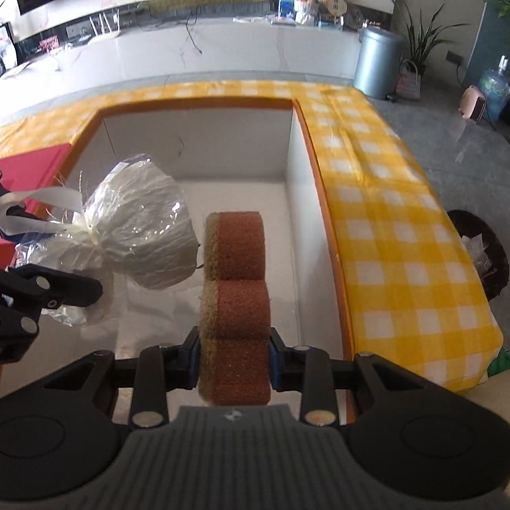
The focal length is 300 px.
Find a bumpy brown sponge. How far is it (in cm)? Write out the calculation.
Location: (235, 238)
Endpoints: (234, 212), (234, 279)
Size in the image = 279 - 212 = 67 px
Real size ≈ 3.3 cm
Distance = focal length · real size / size in the image = 300 · 3.3 / 67 = 14.8 cm
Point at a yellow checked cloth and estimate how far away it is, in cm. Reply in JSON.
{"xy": [419, 308], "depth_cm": 26.0}
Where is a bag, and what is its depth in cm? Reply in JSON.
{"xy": [408, 87], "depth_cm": 128.8}
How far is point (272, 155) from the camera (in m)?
0.32
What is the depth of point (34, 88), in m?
1.35
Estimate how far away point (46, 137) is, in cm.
44.4
